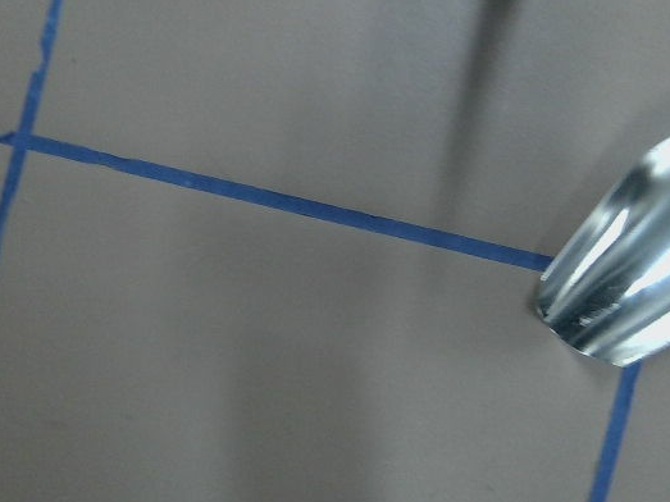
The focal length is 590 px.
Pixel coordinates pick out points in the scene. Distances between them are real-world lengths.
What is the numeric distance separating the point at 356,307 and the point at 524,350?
0.10m

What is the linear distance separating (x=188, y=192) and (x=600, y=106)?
10.05 inches

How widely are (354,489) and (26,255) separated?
10.04 inches

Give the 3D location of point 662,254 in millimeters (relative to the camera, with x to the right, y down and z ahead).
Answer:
(180, 2, 322)

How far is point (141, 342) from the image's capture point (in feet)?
1.23

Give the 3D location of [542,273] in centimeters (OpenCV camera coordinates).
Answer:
(12.4, 1.3, 35.2)

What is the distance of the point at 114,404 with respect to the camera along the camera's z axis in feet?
1.24

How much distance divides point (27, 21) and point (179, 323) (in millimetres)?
219

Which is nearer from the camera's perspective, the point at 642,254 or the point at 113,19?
the point at 642,254

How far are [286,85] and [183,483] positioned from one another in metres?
0.26

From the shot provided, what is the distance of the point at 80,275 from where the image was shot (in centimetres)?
38.0

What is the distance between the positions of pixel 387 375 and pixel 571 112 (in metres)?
0.19

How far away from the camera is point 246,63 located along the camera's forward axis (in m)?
0.37

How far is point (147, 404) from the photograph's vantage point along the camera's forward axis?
0.38 meters

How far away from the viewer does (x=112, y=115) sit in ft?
1.25

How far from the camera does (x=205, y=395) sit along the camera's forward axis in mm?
371

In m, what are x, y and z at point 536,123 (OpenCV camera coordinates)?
(0.121, -0.077, 0.353)

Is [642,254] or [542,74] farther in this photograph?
[542,74]

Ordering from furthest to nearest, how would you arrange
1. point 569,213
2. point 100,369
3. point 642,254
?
1. point 100,369
2. point 569,213
3. point 642,254

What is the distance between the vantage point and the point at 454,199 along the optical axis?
35.8 centimetres

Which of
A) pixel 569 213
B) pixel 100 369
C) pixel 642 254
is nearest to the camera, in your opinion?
pixel 642 254

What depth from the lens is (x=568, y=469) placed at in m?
0.35
